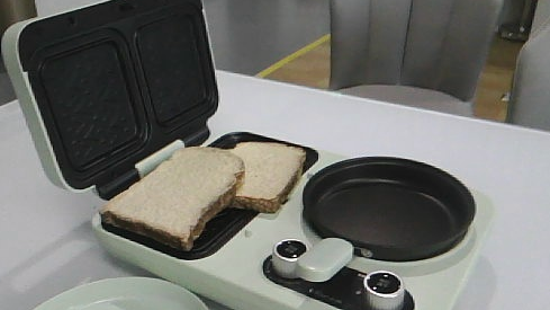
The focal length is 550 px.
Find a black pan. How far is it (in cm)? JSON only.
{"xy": [400, 210], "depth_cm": 56.5}
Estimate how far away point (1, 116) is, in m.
0.928
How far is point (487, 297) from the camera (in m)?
0.537
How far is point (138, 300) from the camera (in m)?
0.532
